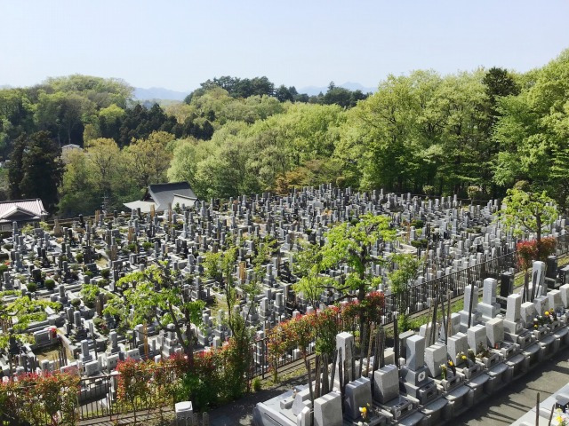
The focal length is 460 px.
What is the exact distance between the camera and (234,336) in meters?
11.1

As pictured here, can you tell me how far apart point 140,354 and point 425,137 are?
34.1 meters

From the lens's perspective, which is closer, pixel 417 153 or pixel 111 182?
pixel 417 153

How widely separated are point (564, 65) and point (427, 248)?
19.3 meters

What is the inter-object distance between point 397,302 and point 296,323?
4.73 m

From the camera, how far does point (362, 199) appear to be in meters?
39.9

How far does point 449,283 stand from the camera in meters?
17.0

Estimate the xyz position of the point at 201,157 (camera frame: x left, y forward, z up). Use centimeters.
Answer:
(964, 5375, 645)

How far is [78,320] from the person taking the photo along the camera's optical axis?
18609 mm

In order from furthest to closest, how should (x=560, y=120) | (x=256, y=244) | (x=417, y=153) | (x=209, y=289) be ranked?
(x=417, y=153), (x=560, y=120), (x=256, y=244), (x=209, y=289)

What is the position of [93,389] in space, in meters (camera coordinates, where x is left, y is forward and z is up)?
(5.21, 12.65, -4.82)

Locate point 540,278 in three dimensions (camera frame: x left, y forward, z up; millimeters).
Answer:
(-8097, 14625, -2063)

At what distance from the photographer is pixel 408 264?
15.8 m

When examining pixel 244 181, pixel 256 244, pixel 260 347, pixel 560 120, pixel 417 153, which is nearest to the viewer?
pixel 260 347

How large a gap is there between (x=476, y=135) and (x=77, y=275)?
33.7 metres

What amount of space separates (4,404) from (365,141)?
4027 cm

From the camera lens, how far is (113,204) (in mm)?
51344

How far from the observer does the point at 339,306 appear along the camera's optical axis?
12.8 metres

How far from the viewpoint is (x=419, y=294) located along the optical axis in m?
16.6

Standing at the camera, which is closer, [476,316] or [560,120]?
[476,316]

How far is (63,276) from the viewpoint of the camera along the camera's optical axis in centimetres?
2516

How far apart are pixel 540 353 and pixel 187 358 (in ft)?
30.4

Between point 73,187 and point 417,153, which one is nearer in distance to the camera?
point 417,153
